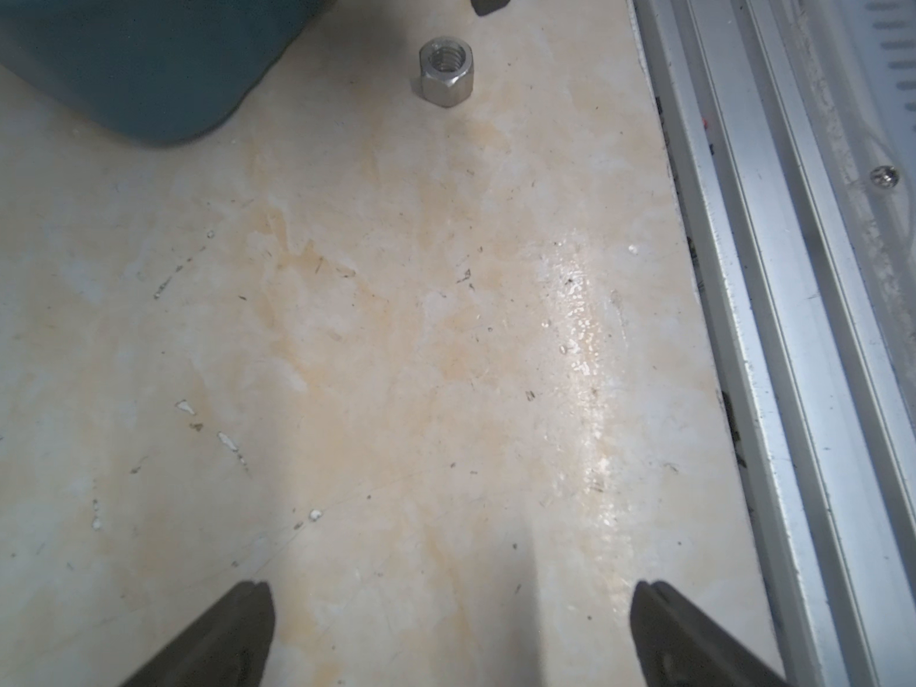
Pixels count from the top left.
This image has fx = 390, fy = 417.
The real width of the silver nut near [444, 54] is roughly 2.3 cm.
